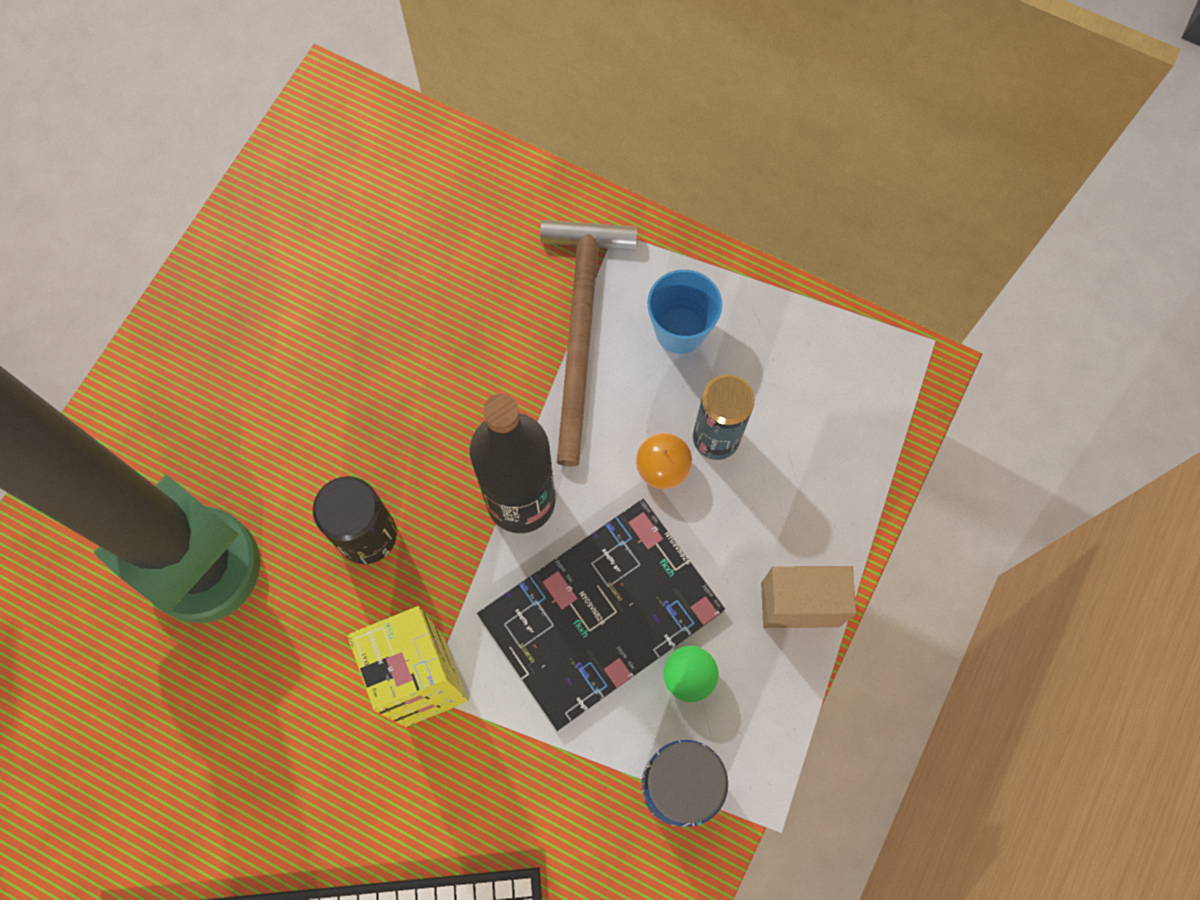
Looking through the camera, the jar at column 684, row 783 is about 1.14 m away.
Measured from the camera, the closer of the hammer at column 581, row 318 and the bottle at column 513, row 466 is the bottle.
The distance between the lens and the point at column 571, row 389 is 1.35 m.
